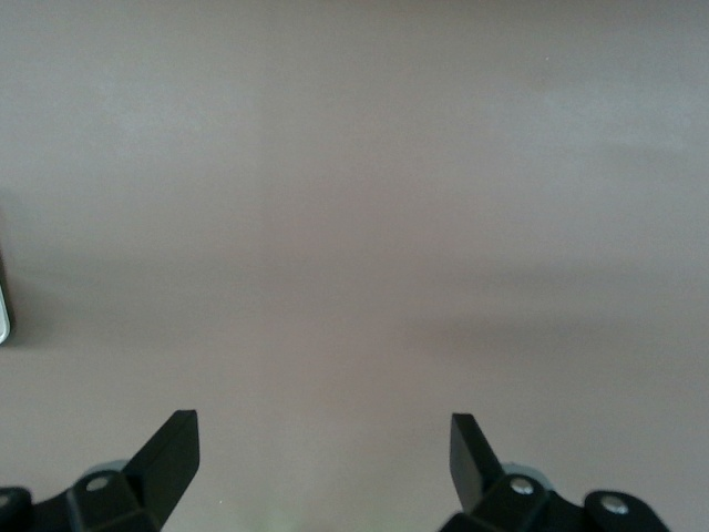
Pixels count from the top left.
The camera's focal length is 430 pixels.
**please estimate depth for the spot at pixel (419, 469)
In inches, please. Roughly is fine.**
about 26 in

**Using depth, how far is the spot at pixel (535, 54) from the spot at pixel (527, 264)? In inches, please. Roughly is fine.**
about 10 in

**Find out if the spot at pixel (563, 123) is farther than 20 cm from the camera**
yep

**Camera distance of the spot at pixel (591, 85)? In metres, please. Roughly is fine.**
about 0.53 m

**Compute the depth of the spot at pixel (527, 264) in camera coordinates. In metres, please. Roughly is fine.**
about 0.58 m

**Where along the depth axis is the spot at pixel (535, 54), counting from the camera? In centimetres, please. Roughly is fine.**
about 52 cm

